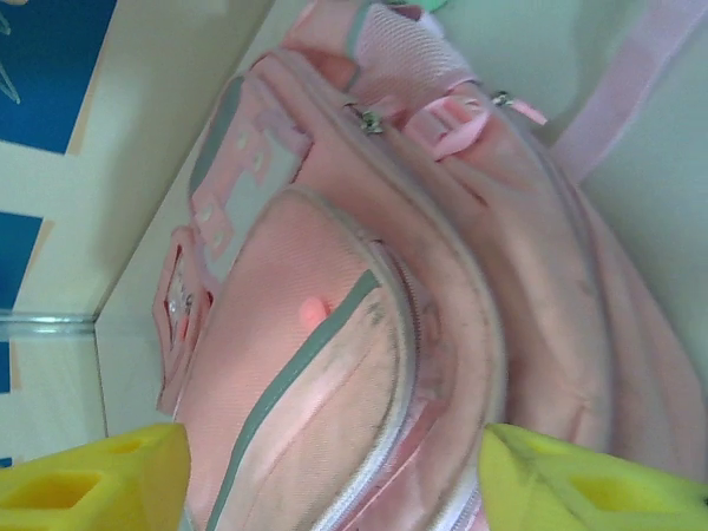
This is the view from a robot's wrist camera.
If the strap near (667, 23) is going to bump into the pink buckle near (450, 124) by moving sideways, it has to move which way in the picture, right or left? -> Left.
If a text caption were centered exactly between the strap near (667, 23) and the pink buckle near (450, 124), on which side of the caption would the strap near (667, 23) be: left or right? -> Right.
